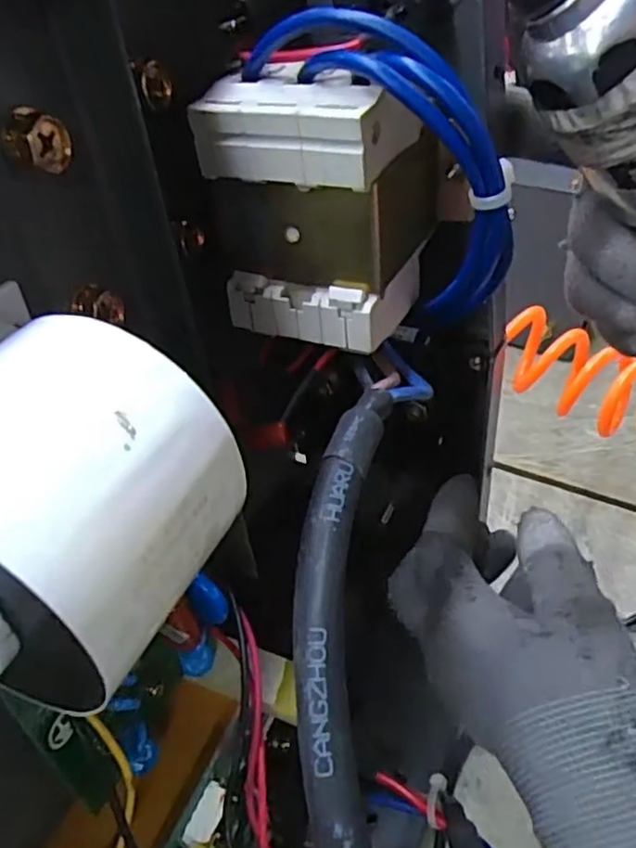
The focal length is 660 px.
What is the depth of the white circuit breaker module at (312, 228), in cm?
21.4
